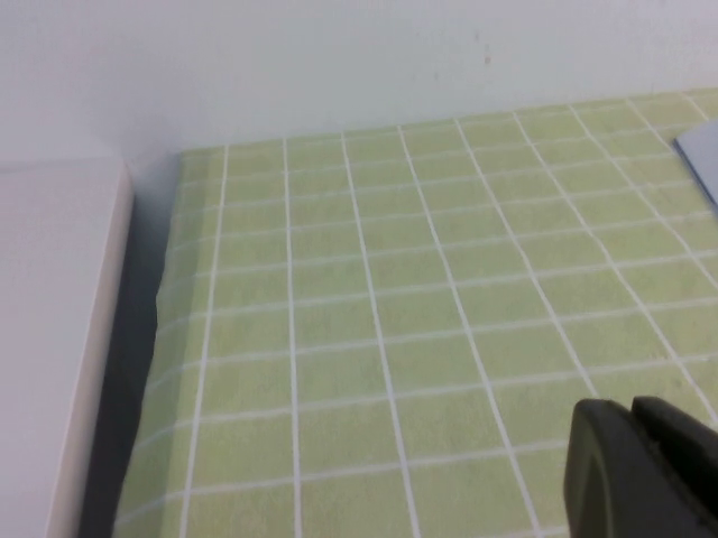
depth of the point at (433,446) - 0.339 meters
direct distance the point at (433,446)–the point at (52,135) - 0.460 meters
less depth (the point at (343,191) vs the point at (313,435)) - the point at (313,435)
the point at (530,209) depth from viewpoint - 0.509 meters
camera depth of the point at (52,135) - 0.607 meters
farther of the point at (410,318) and the point at (260,191) - the point at (260,191)
